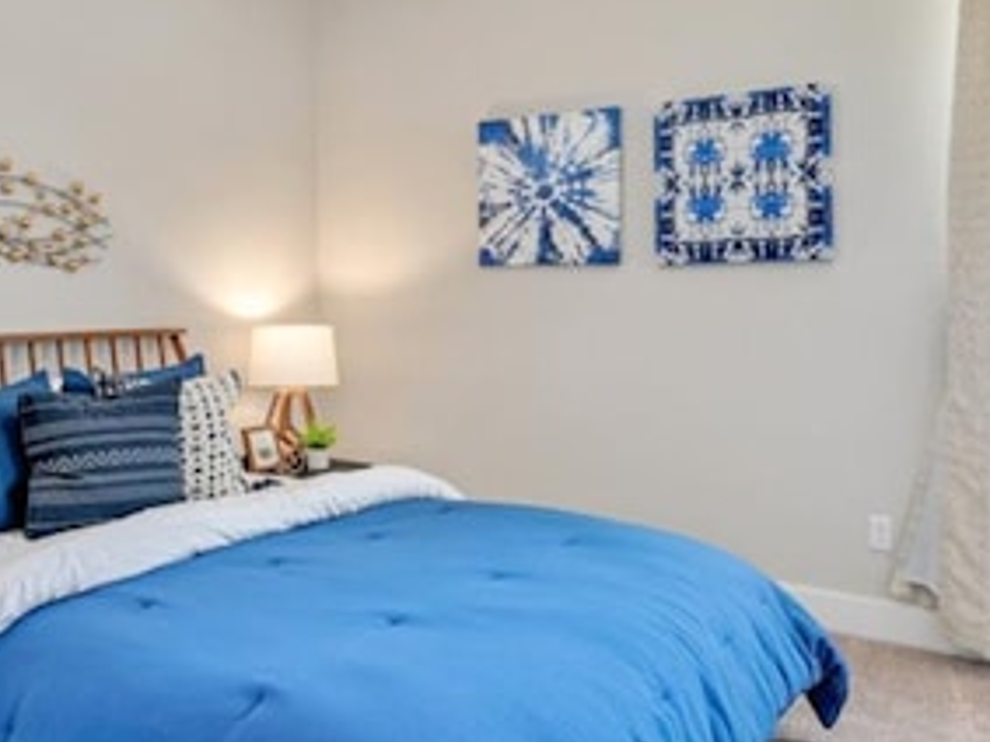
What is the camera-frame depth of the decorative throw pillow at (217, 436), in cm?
301.4
